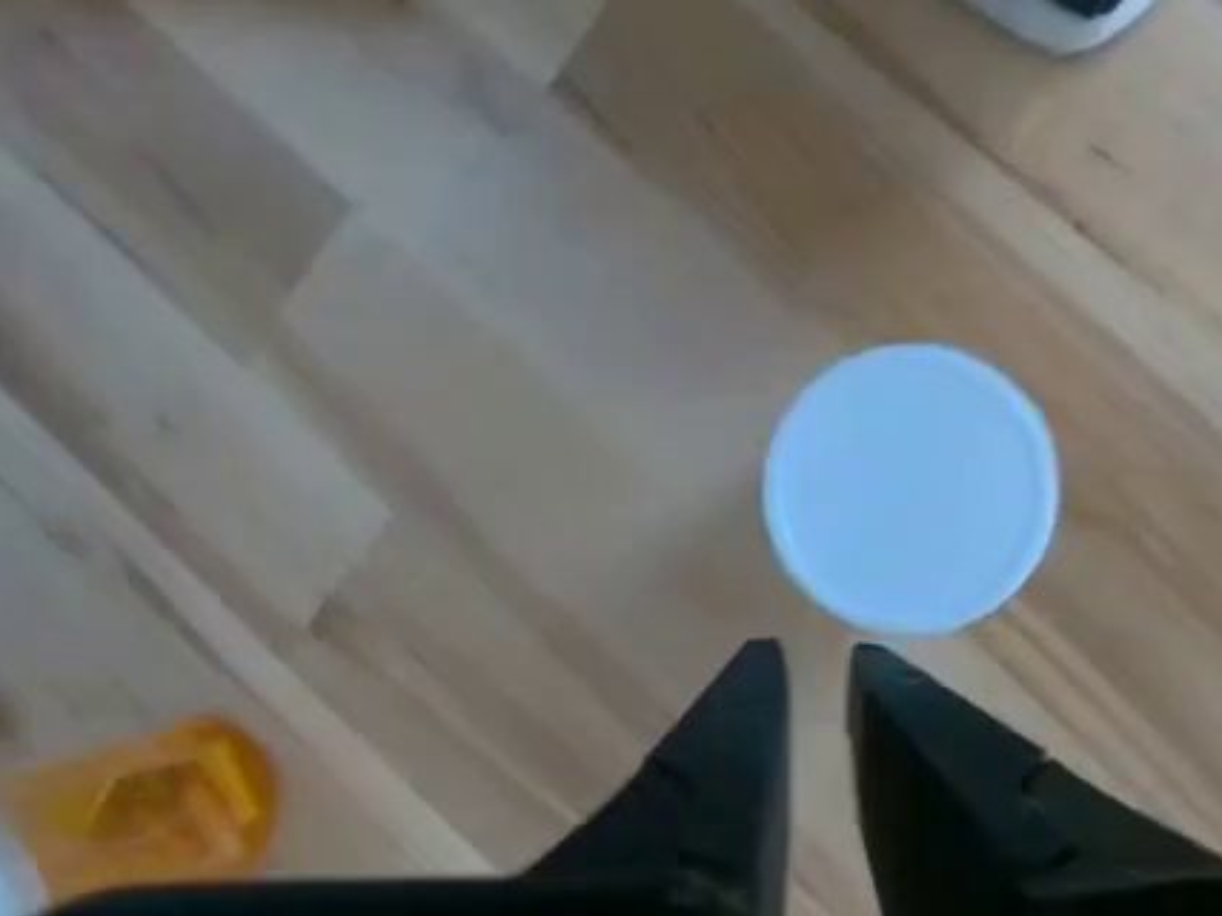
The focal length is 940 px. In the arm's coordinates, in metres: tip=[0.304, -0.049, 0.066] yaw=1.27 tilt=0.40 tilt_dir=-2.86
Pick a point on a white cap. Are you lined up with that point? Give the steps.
White cap: at (911, 488)
Where the gripper would land: (888, 604)
Gap right in the image ≈ 0.008 m
Gap up in the image ≈ 0.022 m
Image right, in the arm's axes = (cos(yaw), sin(yaw)) = (cos(1.27), sin(1.27)) = (0.296, 0.955)
Image up, in the arm's axes = (-sin(yaw), cos(yaw)) = (-0.955, 0.296)
Move = gap right × image right + gap up × image up = 0.008 × (0.296, 0.955) + 0.022 × (-0.955, 0.296) = (-0.019, 0.014) m
New position = tip + move = (0.304, -0.049) + (-0.019, 0.014) = (0.285, -0.035) m
Distance to move = √((-0.019)² + 0.014²) = 0.024 m
Lined up (within 0.02 m)? 0.024 ≥ 0.02, so no
